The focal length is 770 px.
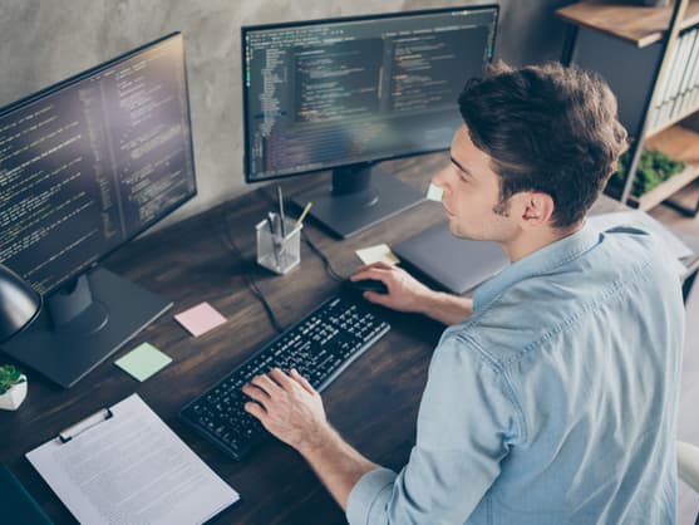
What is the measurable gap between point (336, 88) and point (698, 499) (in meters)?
1.60

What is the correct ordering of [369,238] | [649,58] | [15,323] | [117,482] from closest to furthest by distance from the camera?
[15,323] < [117,482] < [369,238] < [649,58]

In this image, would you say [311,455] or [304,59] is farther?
[304,59]

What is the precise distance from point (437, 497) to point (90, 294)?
0.93 metres

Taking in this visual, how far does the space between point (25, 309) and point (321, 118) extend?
0.92 metres

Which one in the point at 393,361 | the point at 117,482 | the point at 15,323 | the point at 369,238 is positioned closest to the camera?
the point at 15,323

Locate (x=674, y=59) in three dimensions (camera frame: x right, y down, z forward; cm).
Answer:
(119, -74, 283)

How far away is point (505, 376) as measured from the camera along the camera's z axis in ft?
3.48

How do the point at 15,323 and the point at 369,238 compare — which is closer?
the point at 15,323

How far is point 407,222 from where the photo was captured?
6.59ft

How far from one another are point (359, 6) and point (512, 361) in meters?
1.39

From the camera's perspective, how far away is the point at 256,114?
5.72ft

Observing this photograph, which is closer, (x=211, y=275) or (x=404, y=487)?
(x=404, y=487)

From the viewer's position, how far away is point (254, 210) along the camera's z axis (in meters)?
2.04

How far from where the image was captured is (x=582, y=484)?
1.14 m

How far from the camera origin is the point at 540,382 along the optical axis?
1072mm

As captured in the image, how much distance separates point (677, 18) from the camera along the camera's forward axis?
8.50 ft

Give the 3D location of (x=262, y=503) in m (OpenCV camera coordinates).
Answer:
(-0.14, 0.40, 1.29)

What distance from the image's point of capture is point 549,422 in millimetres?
1079

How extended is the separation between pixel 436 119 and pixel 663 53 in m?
1.16

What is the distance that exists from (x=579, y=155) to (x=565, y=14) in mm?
1799

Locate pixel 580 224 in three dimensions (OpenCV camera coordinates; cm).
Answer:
(38, -6, 126)

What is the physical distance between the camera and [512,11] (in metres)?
2.68
